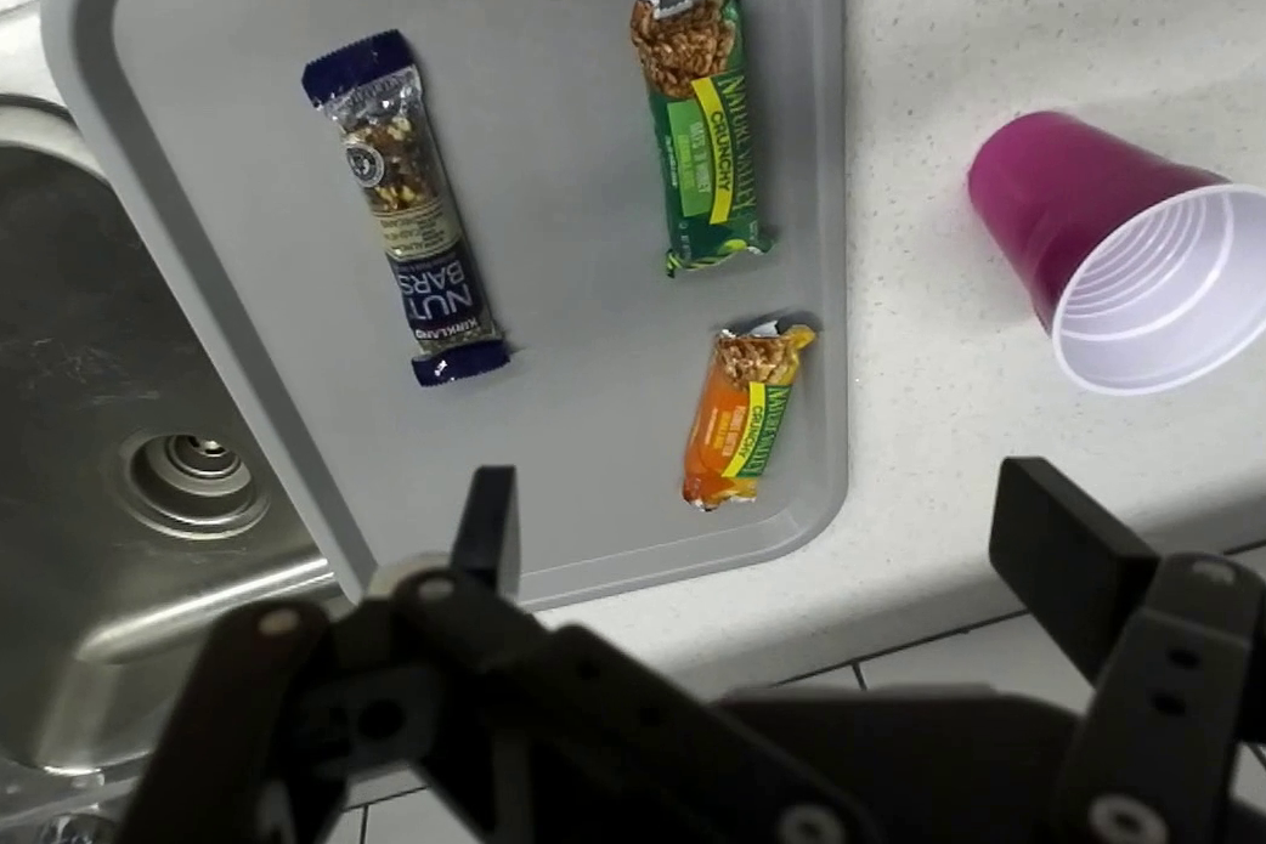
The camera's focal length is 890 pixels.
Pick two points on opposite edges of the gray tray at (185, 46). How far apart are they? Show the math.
Actual span ≈ 31.2 cm
Edges: (171, 287), (843, 287)
Span in pixels = 843 - 171 = 672 px
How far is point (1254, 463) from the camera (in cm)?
56.7
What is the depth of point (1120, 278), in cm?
39.4
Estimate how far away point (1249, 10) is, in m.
0.39
